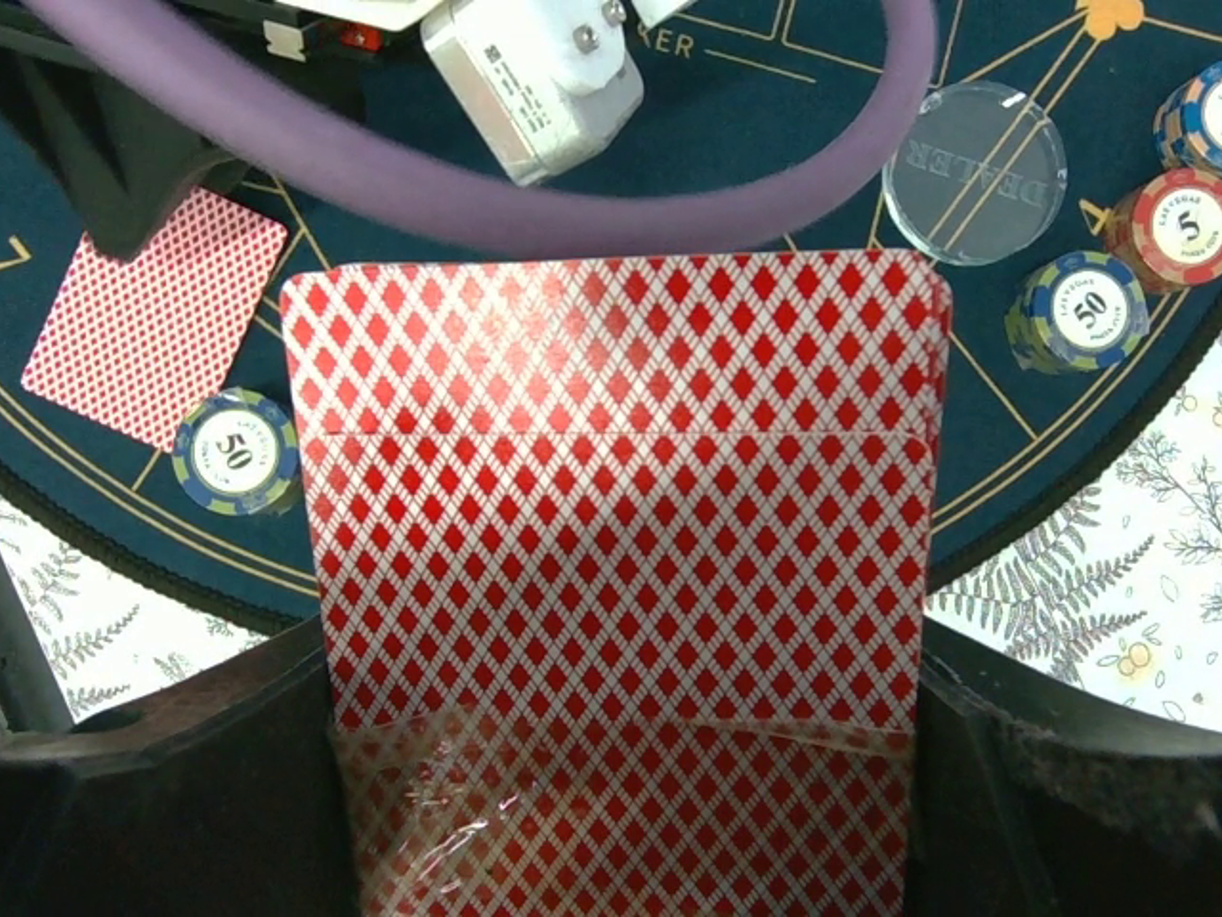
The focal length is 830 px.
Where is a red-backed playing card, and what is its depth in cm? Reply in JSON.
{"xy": [147, 323], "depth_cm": 28.4}
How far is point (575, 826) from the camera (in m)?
0.09
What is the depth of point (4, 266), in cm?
28.4
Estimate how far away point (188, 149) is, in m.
0.21
